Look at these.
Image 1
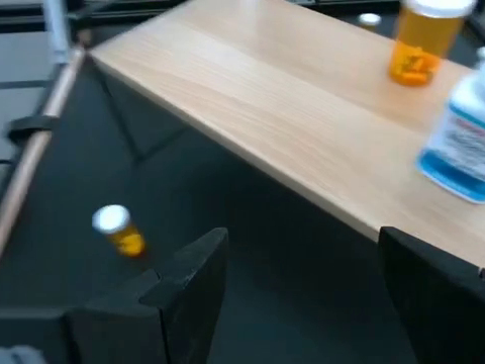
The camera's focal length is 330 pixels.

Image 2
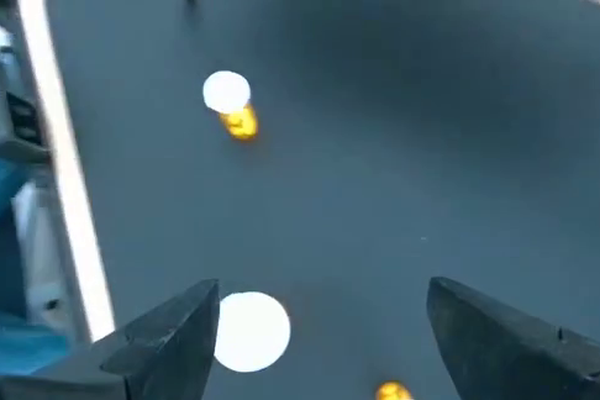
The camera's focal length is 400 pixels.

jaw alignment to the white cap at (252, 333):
Left 2.9 centimeters; down 8.5 centimeters.
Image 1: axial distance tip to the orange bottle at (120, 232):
16.7 centimeters.
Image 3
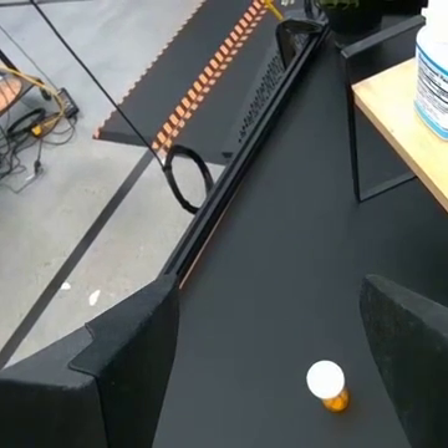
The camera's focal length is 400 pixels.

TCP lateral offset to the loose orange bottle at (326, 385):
Right 5.4 centimeters.
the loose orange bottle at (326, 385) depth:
28.9 centimeters.
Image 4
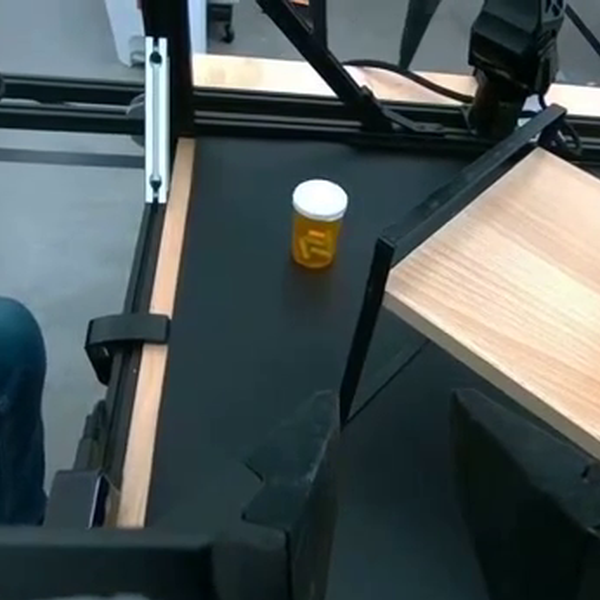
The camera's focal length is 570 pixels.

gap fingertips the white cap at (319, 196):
37.5 centimeters.
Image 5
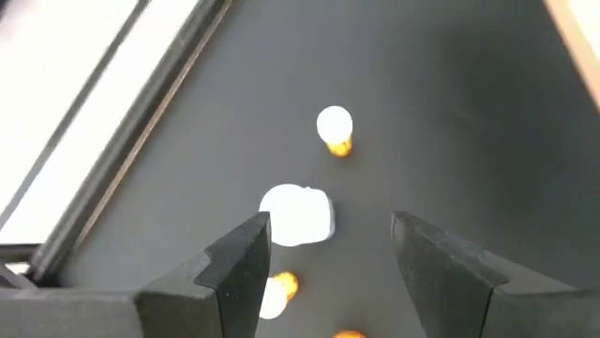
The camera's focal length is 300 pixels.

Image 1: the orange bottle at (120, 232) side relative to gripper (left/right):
Left.
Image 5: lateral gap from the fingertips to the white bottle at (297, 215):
Left 1.4 centimeters.
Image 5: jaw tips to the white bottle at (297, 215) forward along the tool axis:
8.9 centimeters.
